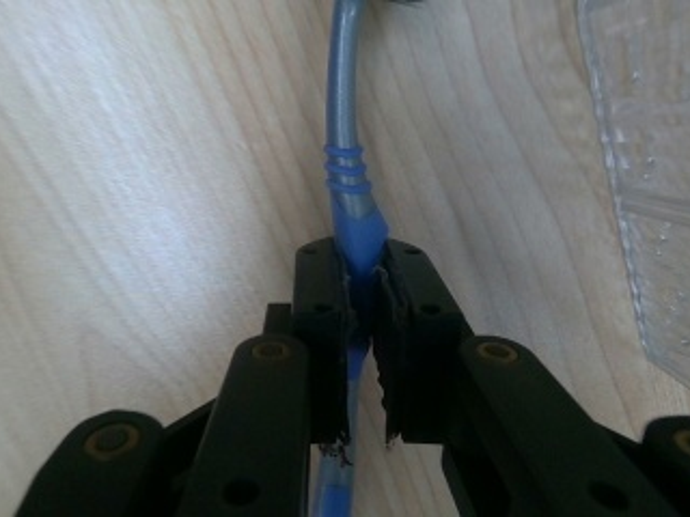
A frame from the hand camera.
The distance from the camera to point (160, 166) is 101 millimetres.
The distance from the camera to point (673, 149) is 95 millimetres.
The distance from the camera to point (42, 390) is 111 millimetres.
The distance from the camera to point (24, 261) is 103 millimetres.
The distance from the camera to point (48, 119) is 95 millimetres.
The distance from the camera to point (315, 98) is 103 millimetres.
